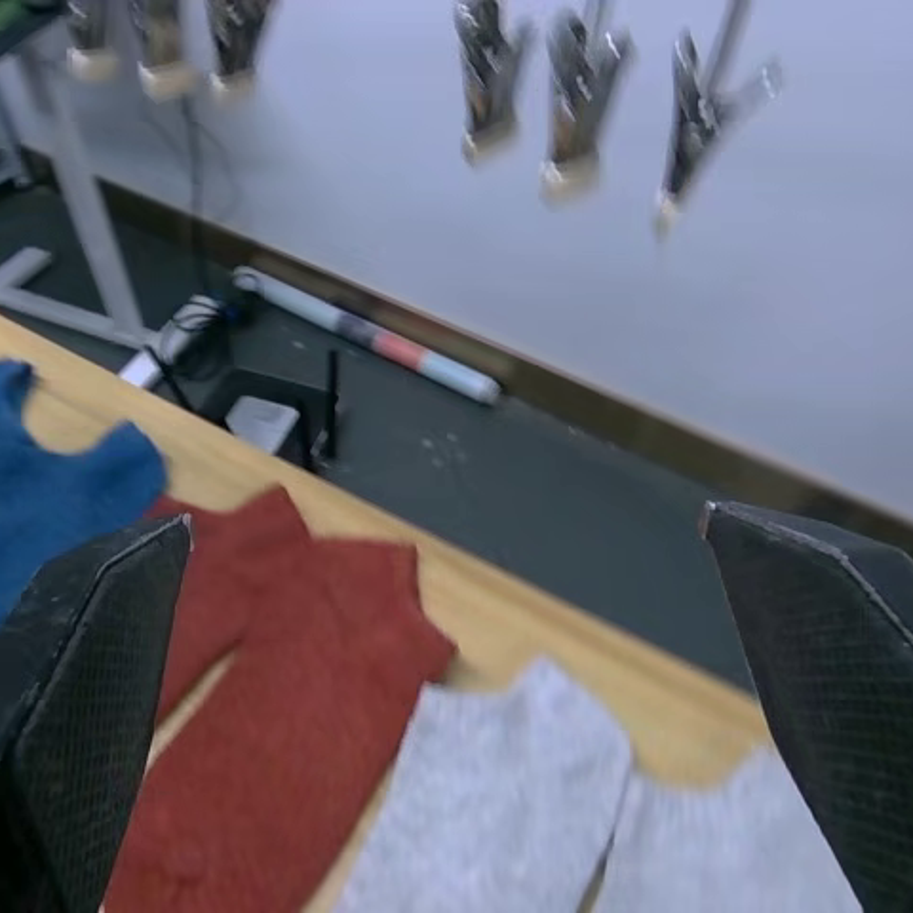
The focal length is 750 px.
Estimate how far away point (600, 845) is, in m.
0.282
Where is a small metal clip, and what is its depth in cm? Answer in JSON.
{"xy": [590, 56], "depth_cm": 20.2}
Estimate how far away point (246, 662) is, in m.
0.328
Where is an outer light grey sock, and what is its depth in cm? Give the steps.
Position in the image: (497, 816)
Edges: (396, 767), (602, 850)
Size in pixels = sqrt((602 - 396)**2 + (850 - 767)**2) = 222 px
True size ~ 8.5 cm
Distance from the camera = focal length * true size / size in pixels = 750 * 8.5 / 222 = 28.7 cm
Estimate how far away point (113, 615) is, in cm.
7.6
